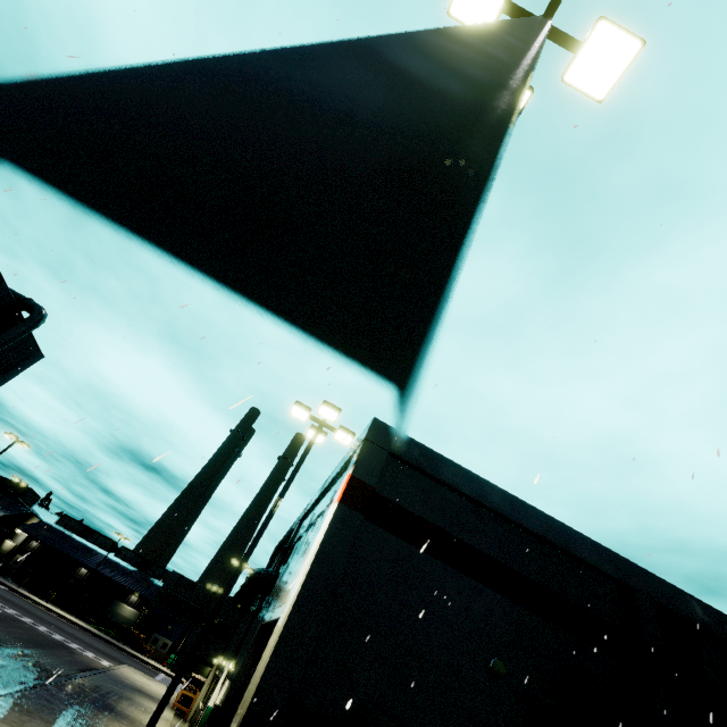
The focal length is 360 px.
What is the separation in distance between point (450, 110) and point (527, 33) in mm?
1489

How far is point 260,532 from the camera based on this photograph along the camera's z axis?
33.6 feet

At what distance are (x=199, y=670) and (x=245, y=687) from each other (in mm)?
48904

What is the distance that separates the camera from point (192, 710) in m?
22.8

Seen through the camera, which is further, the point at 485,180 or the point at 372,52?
the point at 372,52

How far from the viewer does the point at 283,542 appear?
83.0ft

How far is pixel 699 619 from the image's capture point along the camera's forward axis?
1321 cm

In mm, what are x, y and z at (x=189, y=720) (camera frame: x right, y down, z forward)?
(-10778, 22083, 22469)

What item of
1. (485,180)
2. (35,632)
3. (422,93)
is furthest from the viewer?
(35,632)

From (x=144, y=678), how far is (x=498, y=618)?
32802mm

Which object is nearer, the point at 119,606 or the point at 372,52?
the point at 372,52

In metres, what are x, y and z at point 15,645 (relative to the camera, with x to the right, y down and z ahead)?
(-18.02, 14.61, 18.81)

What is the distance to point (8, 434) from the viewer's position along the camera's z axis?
112 feet

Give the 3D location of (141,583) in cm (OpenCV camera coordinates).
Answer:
(-3671, 3634, 6009)

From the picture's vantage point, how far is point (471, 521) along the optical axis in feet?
41.7

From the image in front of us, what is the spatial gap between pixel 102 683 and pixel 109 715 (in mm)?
6826

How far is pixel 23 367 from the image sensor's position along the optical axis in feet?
101

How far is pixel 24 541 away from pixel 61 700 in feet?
222

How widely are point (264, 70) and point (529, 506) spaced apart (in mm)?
15793

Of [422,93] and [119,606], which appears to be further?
[119,606]

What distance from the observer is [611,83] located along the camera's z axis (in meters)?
4.80

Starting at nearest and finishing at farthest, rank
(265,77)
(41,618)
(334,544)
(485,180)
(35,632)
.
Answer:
(265,77) < (485,180) < (334,544) < (35,632) < (41,618)

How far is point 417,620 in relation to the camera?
10.3 m
